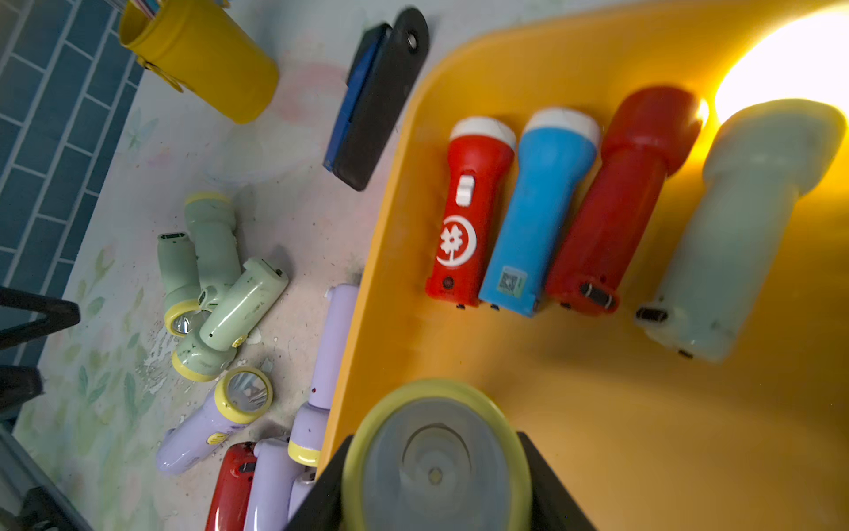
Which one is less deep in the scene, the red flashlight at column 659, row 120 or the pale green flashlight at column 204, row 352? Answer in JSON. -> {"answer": "red flashlight"}
